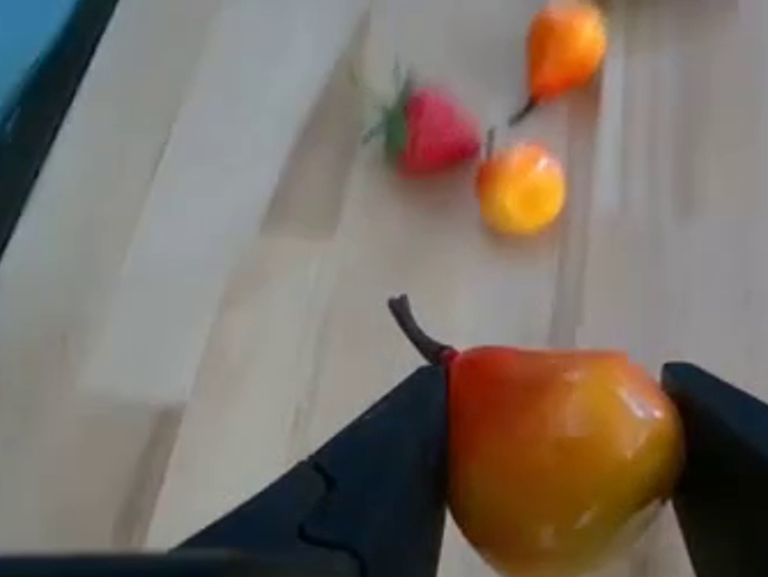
With view-space z negative in front of the camera, would the strawberry near (426,127) or the red-orange pear have a z of greater magnitude? Answer the strawberry near (426,127) or the red-orange pear.

the strawberry

If the picture were flipped upside down, would the strawberry near (426,127) be below the red-orange pear?

yes

If the image is split into two equal columns numbered 0 and 1 from the left, which holds the red-orange pear, column 1 or column 0?

column 1

To stop the red-orange pear from being pushed sideways into the strawberry near (426,127), which side of the red-orange pear should a stopper go on, left or right, as the camera sees it?

left

If the photo is cropped starting at the lower edge, would the red-orange pear be removed before the strawberry near (426,127)?

yes

